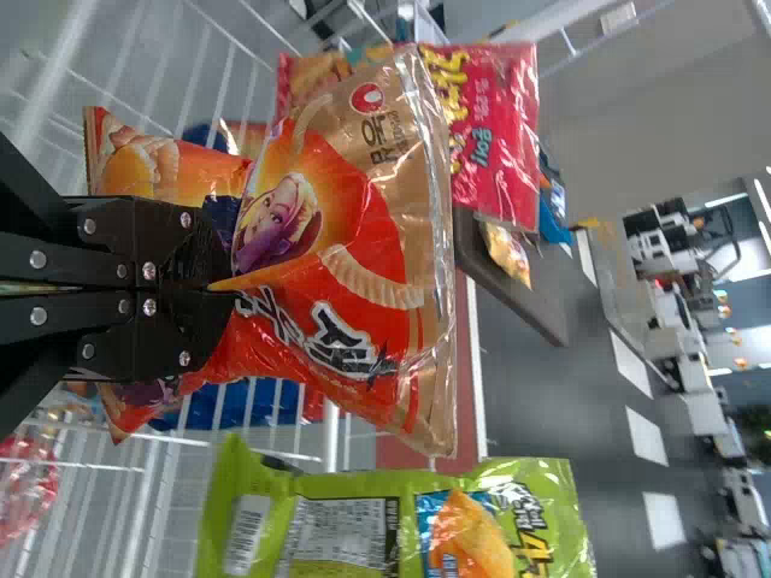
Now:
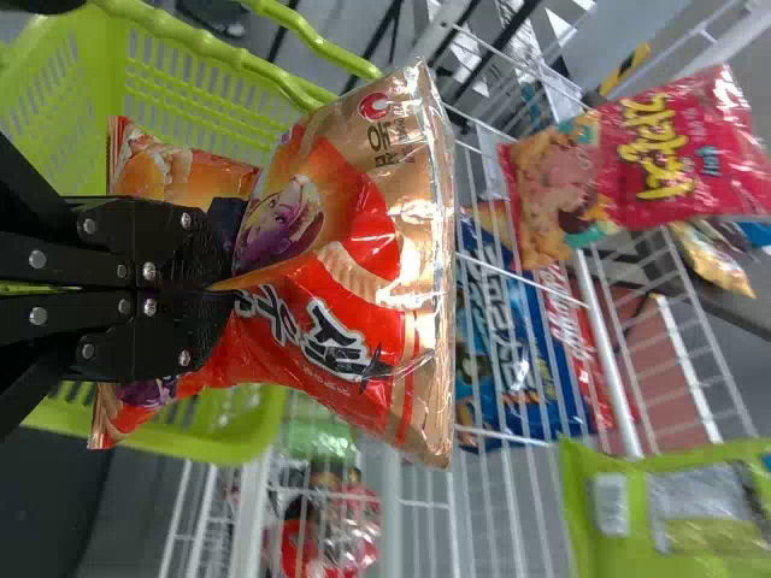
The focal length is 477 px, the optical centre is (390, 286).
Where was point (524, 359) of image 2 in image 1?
hidden
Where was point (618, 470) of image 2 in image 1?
[268, 490]
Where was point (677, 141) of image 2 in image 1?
[458, 113]
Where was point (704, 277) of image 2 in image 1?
[496, 261]
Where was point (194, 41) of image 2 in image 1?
out of view
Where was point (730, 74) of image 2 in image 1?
[534, 57]
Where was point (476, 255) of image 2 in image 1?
hidden
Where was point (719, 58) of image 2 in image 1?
[531, 36]
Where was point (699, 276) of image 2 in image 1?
[492, 260]
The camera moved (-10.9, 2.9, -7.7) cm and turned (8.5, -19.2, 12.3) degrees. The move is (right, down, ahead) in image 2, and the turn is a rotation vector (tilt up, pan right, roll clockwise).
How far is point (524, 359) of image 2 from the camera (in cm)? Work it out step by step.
Match in image 1: hidden, so can't triangulate
Estimated depth ≈ 46.8 cm
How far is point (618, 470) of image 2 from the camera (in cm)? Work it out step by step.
Match in image 1: (268, 490)
Lens distortion: small
Corrected for the turn = (268, 490) rotated by (-8.5, 19.2, -12.3) degrees = (484, 582)
Parallax in x = 484 - 618 = -134 px
Pixels from centre = 484 - 390 = 94 px
Depth = (focal length · move right - pixels from centre · move ahead) / parallax = (477 · (-10.9) - 94 · (-7.7)) / (-134) = (-5199.3 - (-723.8)) / (-134) = -4475.5 / (-134) = 33.4 cm
